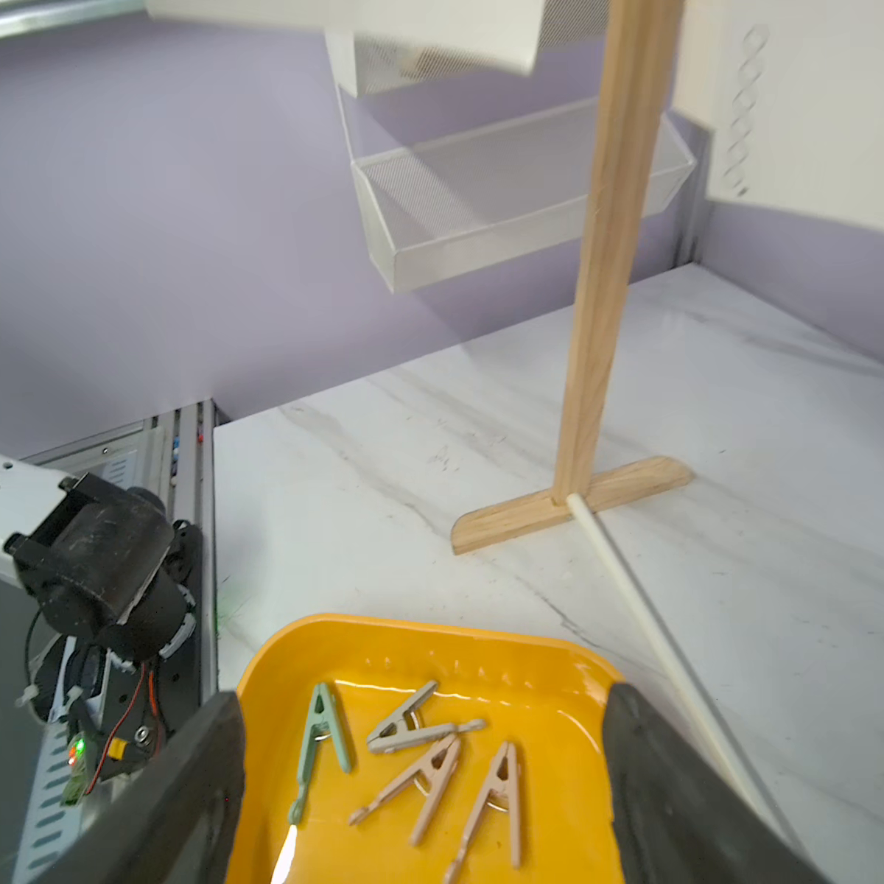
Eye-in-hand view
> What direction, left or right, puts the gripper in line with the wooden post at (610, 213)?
The wooden post at (610, 213)? right.
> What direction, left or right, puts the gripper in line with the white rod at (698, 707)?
The white rod at (698, 707)? right.
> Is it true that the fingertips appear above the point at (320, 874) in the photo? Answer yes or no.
Yes.
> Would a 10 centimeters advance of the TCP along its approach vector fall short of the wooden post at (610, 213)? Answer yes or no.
yes
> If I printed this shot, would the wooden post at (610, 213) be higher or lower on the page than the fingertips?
The wooden post at (610, 213) is higher in the shot.
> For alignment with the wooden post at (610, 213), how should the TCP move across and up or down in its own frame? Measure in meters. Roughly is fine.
You'd move 0.10 meters right and 0.07 meters up.
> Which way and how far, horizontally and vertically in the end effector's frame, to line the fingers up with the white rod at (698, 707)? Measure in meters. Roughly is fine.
You'd move 0.18 meters right and 0.20 meters down.
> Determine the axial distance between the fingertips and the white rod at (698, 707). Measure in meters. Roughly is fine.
0.15 meters forward.
